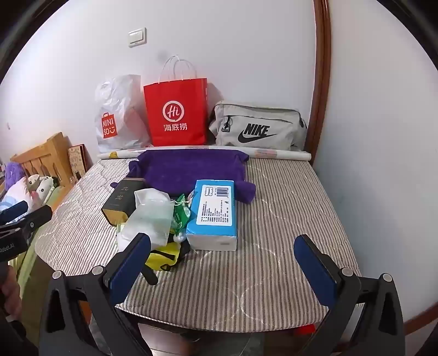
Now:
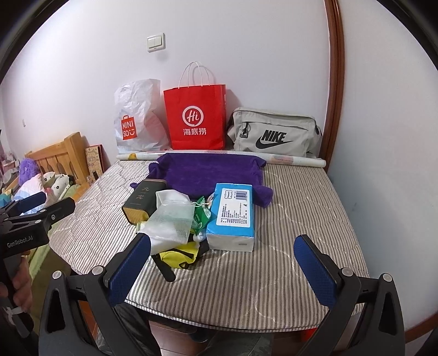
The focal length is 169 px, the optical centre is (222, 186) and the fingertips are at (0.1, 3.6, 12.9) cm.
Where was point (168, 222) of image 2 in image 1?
[146, 222]
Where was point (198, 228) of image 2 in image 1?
[178, 228]
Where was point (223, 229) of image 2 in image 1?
[204, 228]
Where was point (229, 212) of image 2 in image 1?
[209, 211]
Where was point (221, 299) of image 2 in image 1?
[206, 301]
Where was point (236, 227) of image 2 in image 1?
[218, 226]
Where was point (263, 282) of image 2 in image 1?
[249, 282]
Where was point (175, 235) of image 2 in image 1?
[154, 237]
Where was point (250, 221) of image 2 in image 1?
[232, 219]
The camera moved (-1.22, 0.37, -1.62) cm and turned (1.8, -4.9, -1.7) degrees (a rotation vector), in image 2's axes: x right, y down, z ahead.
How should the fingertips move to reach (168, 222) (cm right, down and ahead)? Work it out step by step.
Match in image 1: (146, 222)
Lens distortion: small
With the camera's turn undone = (146, 222) rotated by (-1.8, 4.9, 1.7) degrees = (161, 224)
Disparity in x = 161 - 168 = -7 px, too small to triangulate
Depth ≈ 30.8 cm
Right of the camera ≈ -10.5 cm
Down from the camera ≈ 6.9 cm
Offset = (right, down, depth) - fingertips = (-10.5, 6.9, 30.8) - (0.1, 3.6, 12.9) = (-10.6, 3.3, 17.9) cm
Would closing now pinch that exact spot? no
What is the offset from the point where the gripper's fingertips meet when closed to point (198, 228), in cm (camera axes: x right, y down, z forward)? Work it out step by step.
Match in image 1: (178, 228)
Lens distortion: small
With the camera's turn undone = (178, 228) rotated by (-1.8, 4.9, 1.7) degrees = (192, 232)
Disparity in x = 192 - 198 = -6 px, too small to triangulate
Depth ≈ 32.5 cm
Right of the camera ≈ -4.7 cm
Down from the camera ≈ 8.3 cm
Offset = (right, down, depth) - fingertips = (-4.7, 8.3, 32.5) - (0.1, 3.6, 12.9) = (-4.8, 4.7, 19.6) cm
Would closing now pinch that exact spot? no
